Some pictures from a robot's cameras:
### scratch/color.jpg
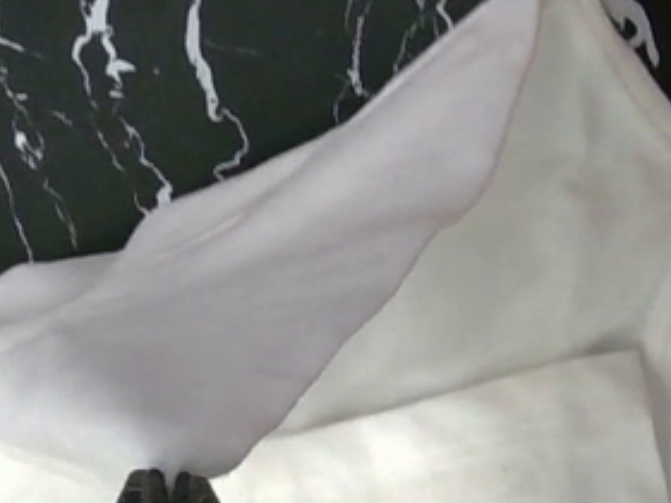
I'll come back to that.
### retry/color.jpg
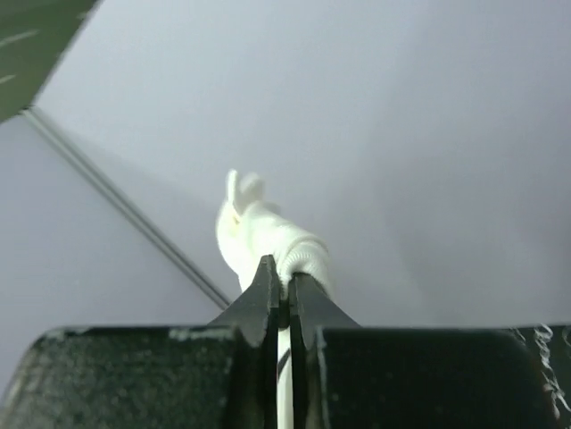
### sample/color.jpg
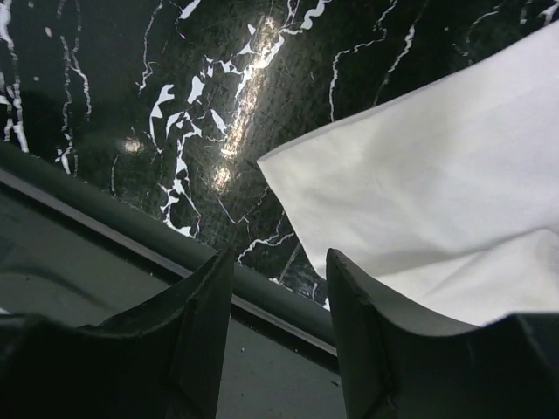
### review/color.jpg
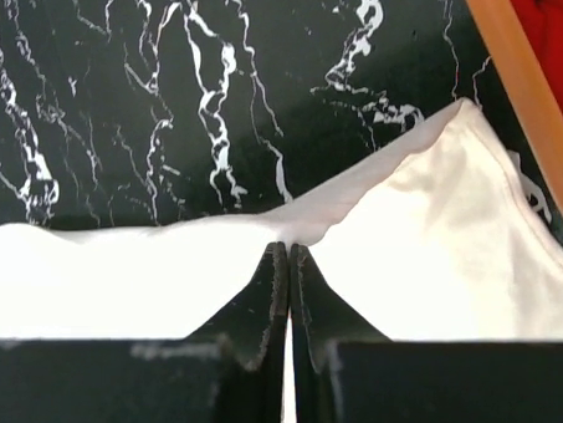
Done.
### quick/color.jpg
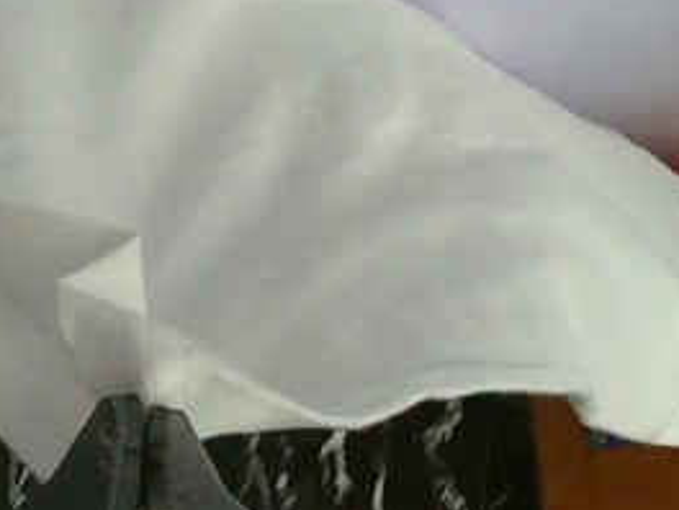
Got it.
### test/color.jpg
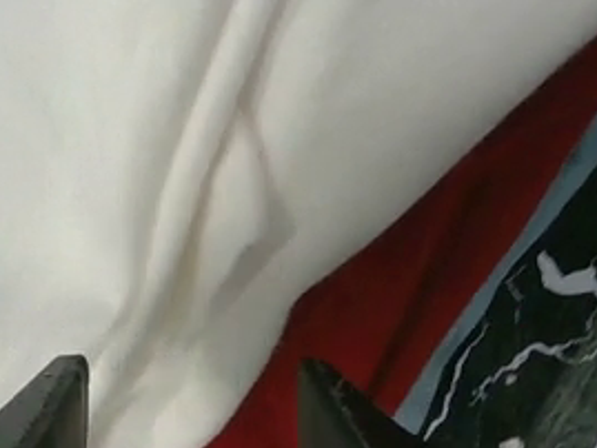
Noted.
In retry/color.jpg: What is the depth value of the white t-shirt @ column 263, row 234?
159 millimetres.

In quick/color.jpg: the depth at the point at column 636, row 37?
681 millimetres.

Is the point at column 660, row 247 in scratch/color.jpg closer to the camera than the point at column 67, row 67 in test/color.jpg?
Nope.

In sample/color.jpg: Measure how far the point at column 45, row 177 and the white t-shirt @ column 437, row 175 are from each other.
245 millimetres.

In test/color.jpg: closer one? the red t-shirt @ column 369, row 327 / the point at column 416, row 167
The point at column 416, row 167.

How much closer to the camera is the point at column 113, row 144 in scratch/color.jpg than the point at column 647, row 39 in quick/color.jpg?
296 millimetres.

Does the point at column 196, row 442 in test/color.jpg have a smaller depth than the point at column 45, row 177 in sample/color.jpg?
Yep.

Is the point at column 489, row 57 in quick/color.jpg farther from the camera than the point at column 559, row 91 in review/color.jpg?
Yep.

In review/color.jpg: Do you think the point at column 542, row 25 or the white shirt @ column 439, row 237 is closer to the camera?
The point at column 542, row 25.

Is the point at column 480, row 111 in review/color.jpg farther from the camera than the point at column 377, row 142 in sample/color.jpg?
Yep.

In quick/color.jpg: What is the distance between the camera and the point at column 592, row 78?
726 millimetres.

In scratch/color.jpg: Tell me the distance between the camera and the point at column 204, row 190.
361 millimetres.

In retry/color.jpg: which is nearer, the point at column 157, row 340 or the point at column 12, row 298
The point at column 157, row 340.

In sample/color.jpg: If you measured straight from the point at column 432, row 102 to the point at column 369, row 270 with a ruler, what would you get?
91 millimetres.

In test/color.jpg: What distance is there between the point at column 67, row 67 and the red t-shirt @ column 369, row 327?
75 millimetres.

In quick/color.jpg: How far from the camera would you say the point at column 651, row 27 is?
673 millimetres.

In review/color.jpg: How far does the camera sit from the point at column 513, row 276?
266 millimetres.

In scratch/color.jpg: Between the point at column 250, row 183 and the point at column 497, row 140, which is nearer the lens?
The point at column 497, row 140.

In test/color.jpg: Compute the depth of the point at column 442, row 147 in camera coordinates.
132 millimetres.

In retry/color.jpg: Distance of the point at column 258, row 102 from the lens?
565 millimetres.

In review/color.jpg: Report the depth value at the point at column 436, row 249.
276 millimetres.

